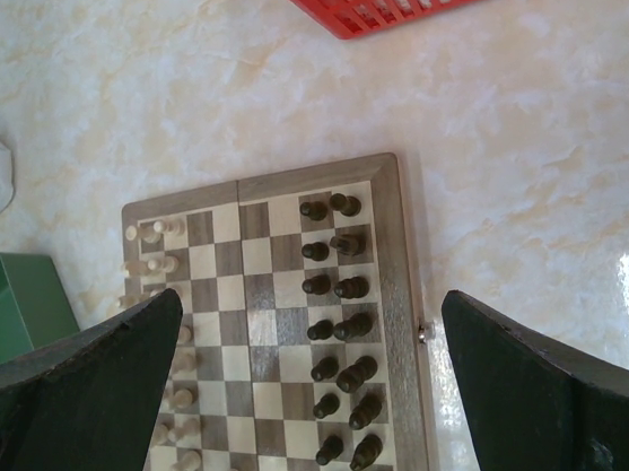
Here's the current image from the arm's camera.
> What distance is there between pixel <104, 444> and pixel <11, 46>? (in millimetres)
673
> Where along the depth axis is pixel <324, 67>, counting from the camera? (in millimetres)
399
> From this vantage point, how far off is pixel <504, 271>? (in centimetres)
32.7
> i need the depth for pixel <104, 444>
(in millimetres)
96
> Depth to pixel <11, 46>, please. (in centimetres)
58.8
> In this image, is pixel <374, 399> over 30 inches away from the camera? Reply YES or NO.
NO.
